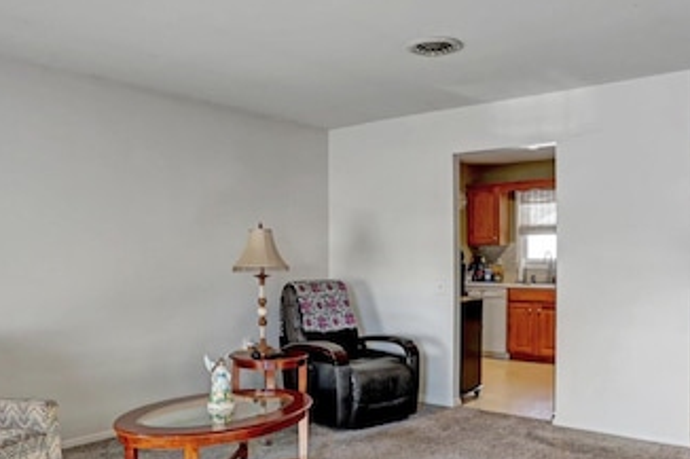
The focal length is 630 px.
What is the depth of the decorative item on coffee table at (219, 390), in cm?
312.3
